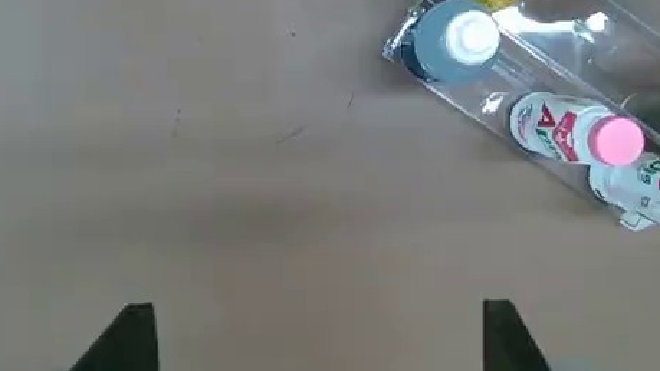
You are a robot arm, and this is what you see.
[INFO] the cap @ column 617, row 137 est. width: 4.2 cm
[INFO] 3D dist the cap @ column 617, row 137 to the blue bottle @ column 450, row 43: 15.5 cm
